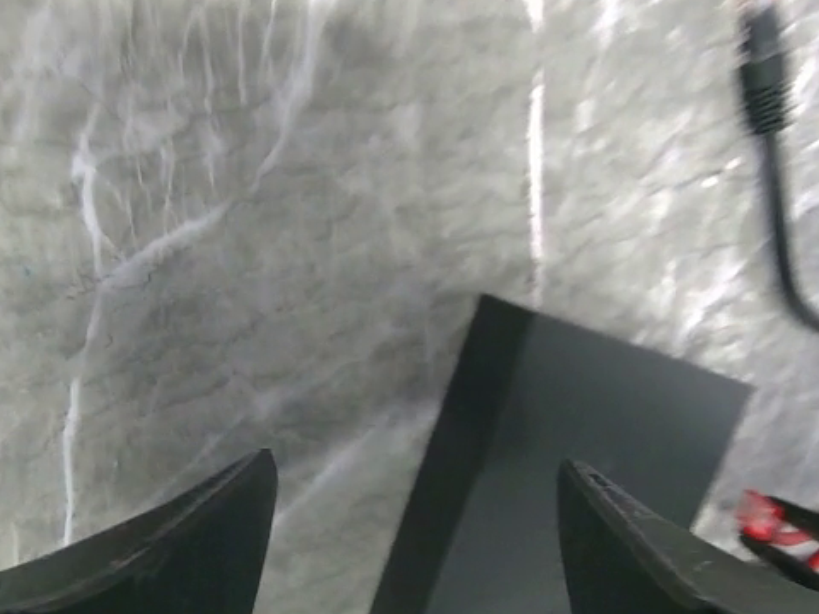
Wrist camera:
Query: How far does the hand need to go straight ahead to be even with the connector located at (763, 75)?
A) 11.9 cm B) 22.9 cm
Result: A
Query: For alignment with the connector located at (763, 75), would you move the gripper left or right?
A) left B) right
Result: B
